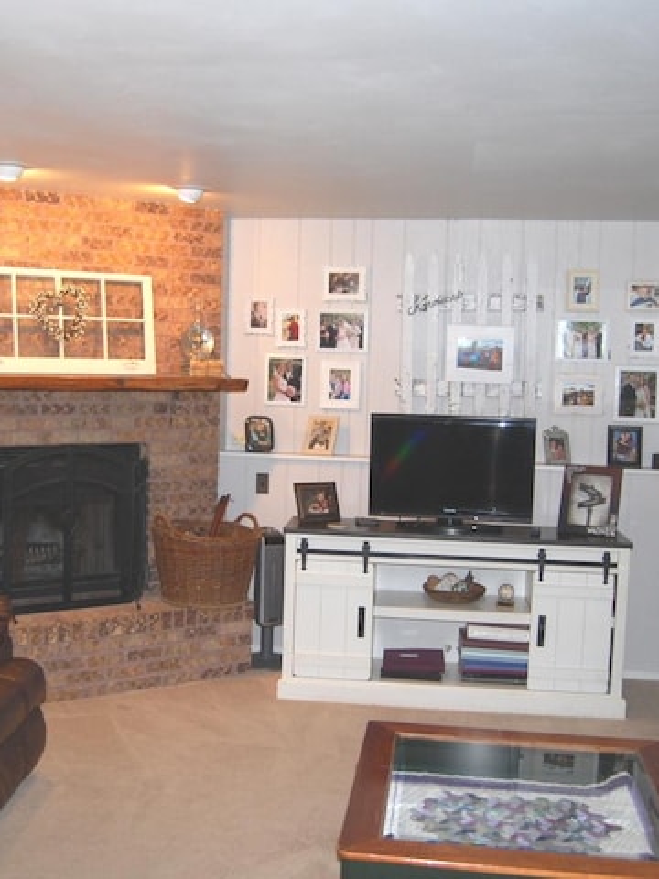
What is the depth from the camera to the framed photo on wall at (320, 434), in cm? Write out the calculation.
Edges: (320, 414), (320, 455)
True span parallel to the image plane ≈ 21.3 cm
Span in the image = 455 − 414 = 41 px
Focal length ≈ 1050 px
Distance = focal length × true span / span in the image = 1050 × 21.3 / 41 = 545.5 cm
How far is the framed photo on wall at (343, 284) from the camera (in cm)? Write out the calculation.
Edges: (324, 284), (366, 284)
True span parallel to the image plane ≈ 21.6 cm
Span in the image = 366 − 324 = 42 px
Distance = focal length × true span / span in the image = 1050 × 21.6 / 42 = 540.0 cm
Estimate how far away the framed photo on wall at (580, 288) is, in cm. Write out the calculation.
Edges: (582, 269), (582, 311)
True span parallel to the image plane ≈ 21.1 cm
Span in the image = 311 − 269 = 42 px
Distance = focal length × true span / span in the image = 1050 × 21.1 / 42 = 527.5 cm
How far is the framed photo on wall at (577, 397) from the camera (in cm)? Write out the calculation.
Edges: (553, 394), (602, 394)
True span parallel to the image plane ≈ 24.9 cm
Span in the image = 602 − 553 = 49 px
Distance = focal length × true span / span in the image = 1050 × 24.9 / 49 = 533.6 cm
